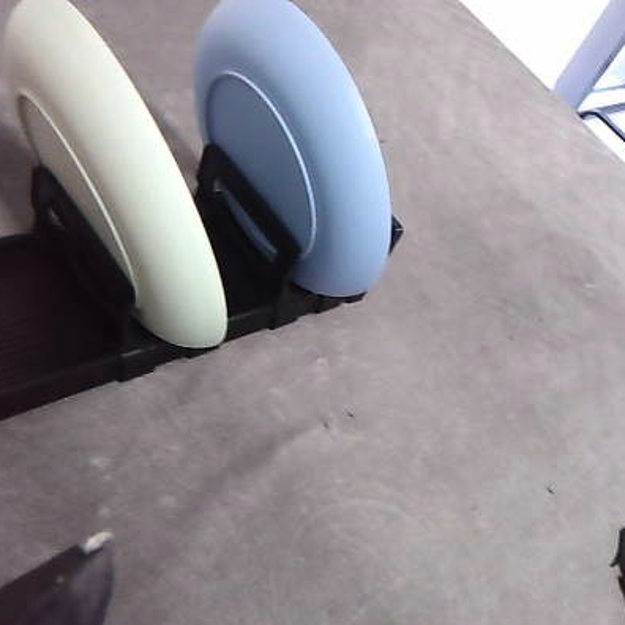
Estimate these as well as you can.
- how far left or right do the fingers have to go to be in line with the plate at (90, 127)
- For the plate at (90, 127): 11.9 centimeters to the left.
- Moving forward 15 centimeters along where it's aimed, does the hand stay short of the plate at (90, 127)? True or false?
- true
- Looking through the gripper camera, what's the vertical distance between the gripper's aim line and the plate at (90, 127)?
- Should be 6.5 centimeters up.
